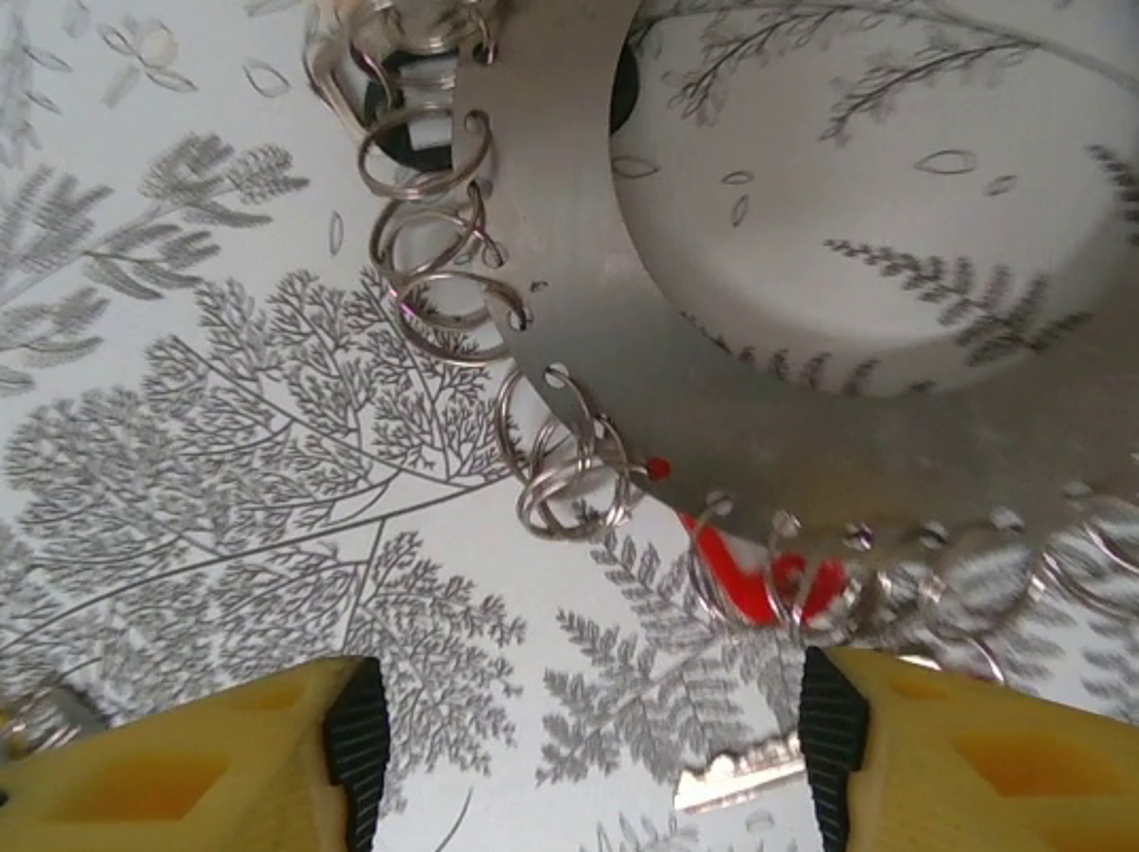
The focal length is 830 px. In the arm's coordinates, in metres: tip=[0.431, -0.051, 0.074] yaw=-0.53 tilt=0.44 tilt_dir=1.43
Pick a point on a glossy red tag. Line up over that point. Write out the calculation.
Glossy red tag: at (747, 577)
Going straight down, the gripper lands at: (643, 560)
Gap right in the picture ~ 0.019 m
Gap up in the picture ~ -0.002 m
Picture right, in the arm's axes = (cos(yaw), sin(yaw)) = (cos(-0.53), sin(-0.53)) = (0.863, -0.506)
Picture up, in the arm's axes = (-sin(yaw), cos(yaw)) = (0.506, 0.863)
Move = gap right * picture right + gap up * picture up = 0.019 * (0.863, -0.506) + (-0.002) * (0.506, 0.863) = (0.015, -0.011) m
New position = tip + move = (0.431, -0.051) + (0.015, -0.011) = (0.446, -0.062) m
Distance to move = sqrt(0.015**2 + (-0.011)**2) = 0.019 m
Lined up before the move (within 0.02 m)? 0.019 < 0.02, so yes
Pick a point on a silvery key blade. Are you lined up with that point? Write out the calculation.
Silvery key blade: at (743, 783)
Going straight down, the gripper lands at: (643, 560)
Gap right in the picture ~ 0.018 m
Gap up in the picture ~ -0.040 m
Picture right, in the arm's axes = (cos(yaw), sin(yaw)) = (cos(-0.53), sin(-0.53)) = (0.863, -0.506)
Picture up, in the arm's axes = (-sin(yaw), cos(yaw)) = (0.506, 0.863)
Move = gap right * picture right + gap up * picture up = 0.018 * (0.863, -0.506) + (-0.040) * (0.506, 0.863) = (-0.005, -0.044) m
New position = tip + move = (0.431, -0.051) + (-0.005, -0.044) = (0.426, -0.095) m
Distance to move = sqrt((-0.005)**2 + (-0.044)**2) = 0.044 m
Lined up (within 0.02 m)? 0.044 >= 0.02, so no
